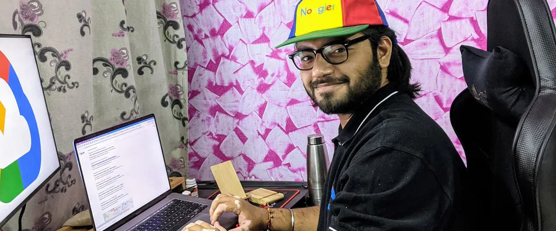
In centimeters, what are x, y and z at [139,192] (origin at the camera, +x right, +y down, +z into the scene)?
(-47, 26, 135)

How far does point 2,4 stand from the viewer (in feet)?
3.83

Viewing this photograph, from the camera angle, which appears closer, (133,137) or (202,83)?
(133,137)

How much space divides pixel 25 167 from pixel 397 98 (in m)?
0.97

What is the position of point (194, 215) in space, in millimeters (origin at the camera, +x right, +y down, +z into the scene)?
(-270, 324, 1309)

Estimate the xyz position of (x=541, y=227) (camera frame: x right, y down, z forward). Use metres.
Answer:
(0.43, 0.18, 0.70)

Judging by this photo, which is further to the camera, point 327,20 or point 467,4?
point 467,4

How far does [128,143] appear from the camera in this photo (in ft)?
4.42

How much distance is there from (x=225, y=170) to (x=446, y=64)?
0.95 m

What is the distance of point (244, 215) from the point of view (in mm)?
1240

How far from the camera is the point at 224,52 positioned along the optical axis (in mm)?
1932

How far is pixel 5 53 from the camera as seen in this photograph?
963 millimetres

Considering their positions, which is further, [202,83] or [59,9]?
[202,83]

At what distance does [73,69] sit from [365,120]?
102 centimetres

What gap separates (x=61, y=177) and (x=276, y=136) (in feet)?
3.05

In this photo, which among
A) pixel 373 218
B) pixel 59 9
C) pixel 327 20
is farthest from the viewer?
pixel 59 9

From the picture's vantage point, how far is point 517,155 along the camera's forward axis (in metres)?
0.71

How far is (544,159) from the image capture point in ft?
2.22

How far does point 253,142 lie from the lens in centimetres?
197

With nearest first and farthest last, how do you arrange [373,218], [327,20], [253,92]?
[373,218]
[327,20]
[253,92]

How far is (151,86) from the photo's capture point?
1.82 metres

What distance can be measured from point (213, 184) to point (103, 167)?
577 millimetres

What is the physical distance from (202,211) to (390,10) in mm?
1060
